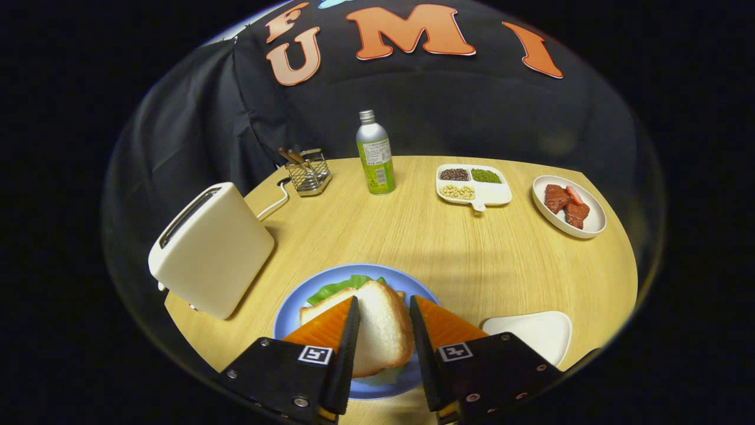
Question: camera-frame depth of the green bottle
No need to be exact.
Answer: 13 in

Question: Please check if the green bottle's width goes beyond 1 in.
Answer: Yes

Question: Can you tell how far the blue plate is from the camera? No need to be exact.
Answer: 7 in

